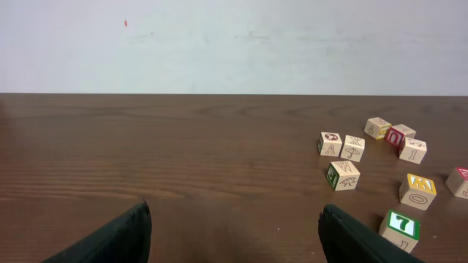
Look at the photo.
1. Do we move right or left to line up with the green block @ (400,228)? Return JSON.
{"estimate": "right"}
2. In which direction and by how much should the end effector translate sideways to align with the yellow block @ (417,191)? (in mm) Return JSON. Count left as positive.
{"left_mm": -235}
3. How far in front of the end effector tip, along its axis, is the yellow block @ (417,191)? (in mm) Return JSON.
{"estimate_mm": 167}
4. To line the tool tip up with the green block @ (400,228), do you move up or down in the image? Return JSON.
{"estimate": "down"}
